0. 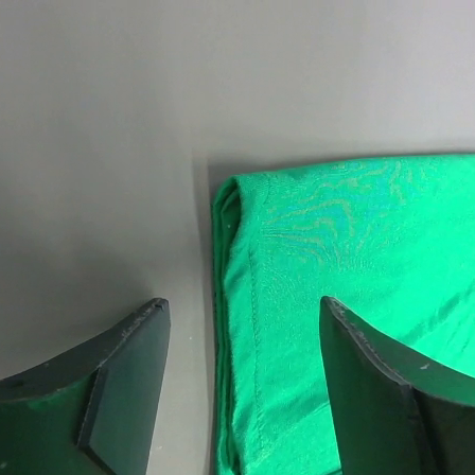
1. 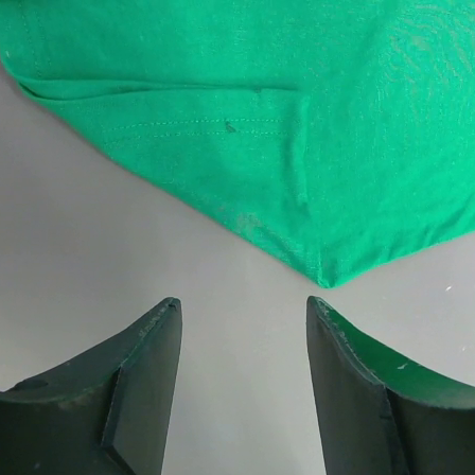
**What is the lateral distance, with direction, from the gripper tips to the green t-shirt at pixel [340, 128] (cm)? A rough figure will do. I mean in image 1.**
right 5 cm

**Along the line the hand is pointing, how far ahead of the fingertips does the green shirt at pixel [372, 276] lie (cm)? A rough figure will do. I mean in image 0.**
6 cm

